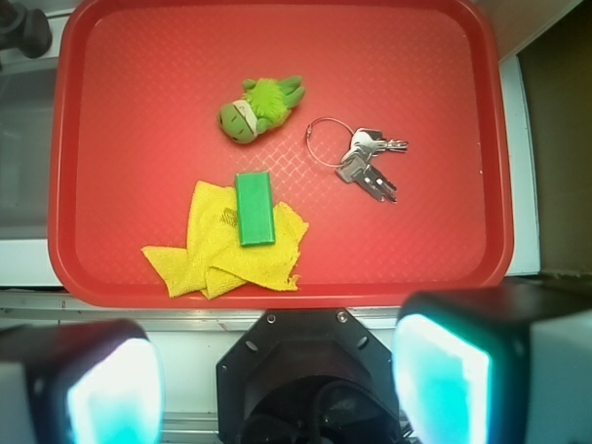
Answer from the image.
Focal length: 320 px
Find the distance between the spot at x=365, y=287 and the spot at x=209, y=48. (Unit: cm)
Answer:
about 25.9 centimetres
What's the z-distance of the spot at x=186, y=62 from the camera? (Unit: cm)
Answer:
about 28.7 centimetres
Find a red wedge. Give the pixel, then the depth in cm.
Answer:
I can't tell, because I don't see any red wedge.
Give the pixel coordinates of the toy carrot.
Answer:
The camera can't see the toy carrot from here.
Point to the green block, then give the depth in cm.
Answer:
x=254, y=208, 26.0 centimetres
